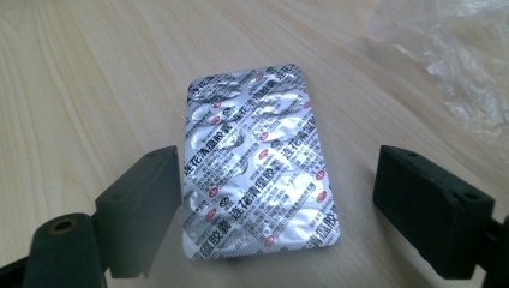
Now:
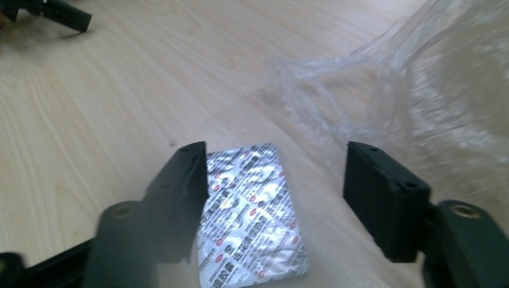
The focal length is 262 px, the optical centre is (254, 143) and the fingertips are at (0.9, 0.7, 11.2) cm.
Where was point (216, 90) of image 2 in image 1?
[292, 37]
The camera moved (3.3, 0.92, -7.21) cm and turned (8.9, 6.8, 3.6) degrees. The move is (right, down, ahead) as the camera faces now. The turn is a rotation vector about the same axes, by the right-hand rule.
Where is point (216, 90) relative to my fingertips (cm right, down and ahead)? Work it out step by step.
Same point in image 1: (292, 37)
Lens distortion: small
Corrected for the turn = (292, 37) rotated by (-8.9, -6.8, -3.6) degrees = (254, 82)
Parallax in x = 254 - 216 = 38 px
Pixels from centre = 254 - 254 = 0 px
Depth = (focal length * move right - pixels from centre * move ahead) / parallax = (262 * 3.3 - 0 * (-7.21)) / 38 = (864.6 - 0) / 38 = 864.6 / 38 = 22.8 cm
Right of the camera = (x - centre x) * depth / focal length = (216 - 254) * 22.8 / 262 = -3.3 cm
Down from the camera = (y - centre y) * depth / focal length = (90 - 143) * 22.8 / 262 = -4.6 cm
From the fingertips = (right, down, depth) - fingertips = (-3.3, -4.6, 22.8) - (0.9, 0.7, 11.2) = (-4.2, -5.3, 11.6) cm
Between the fingers? no
